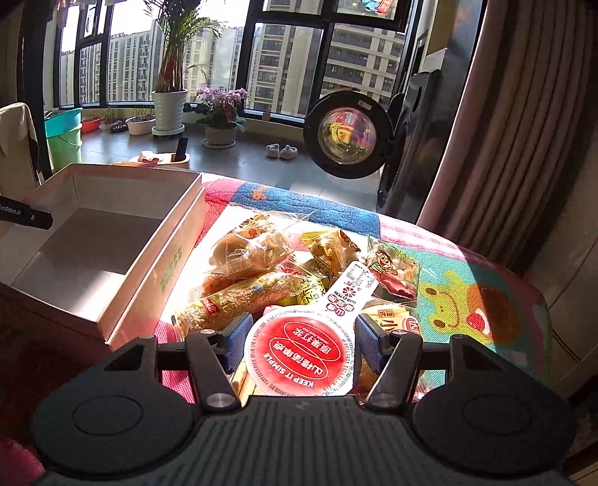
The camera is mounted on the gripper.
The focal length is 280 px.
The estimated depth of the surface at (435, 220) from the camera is 55 centimetres.
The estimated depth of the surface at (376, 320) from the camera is 19 centimetres.
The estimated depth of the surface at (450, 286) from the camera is 29 centimetres.
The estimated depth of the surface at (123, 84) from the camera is 234 centimetres.
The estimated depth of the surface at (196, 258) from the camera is 26 centimetres.
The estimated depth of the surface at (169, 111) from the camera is 198 centimetres.
